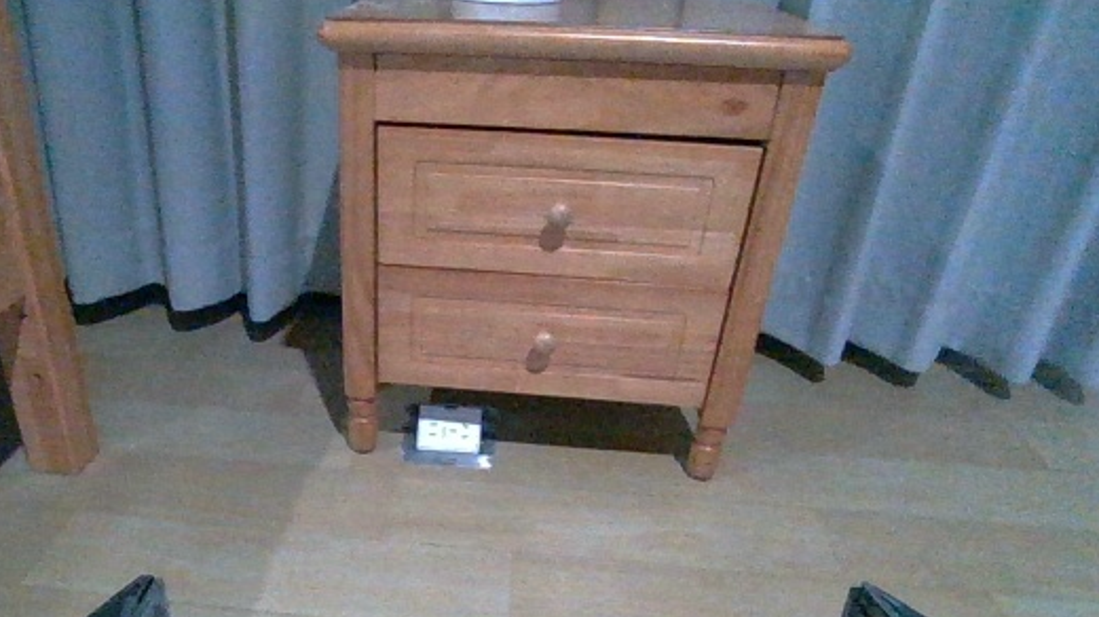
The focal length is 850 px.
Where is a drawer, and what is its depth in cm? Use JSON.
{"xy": [645, 212], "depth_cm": 83.4}
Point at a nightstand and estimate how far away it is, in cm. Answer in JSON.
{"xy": [569, 172], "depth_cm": 82.3}
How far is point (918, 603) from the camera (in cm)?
85.1
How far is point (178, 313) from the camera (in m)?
1.38
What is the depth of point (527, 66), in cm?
77.2
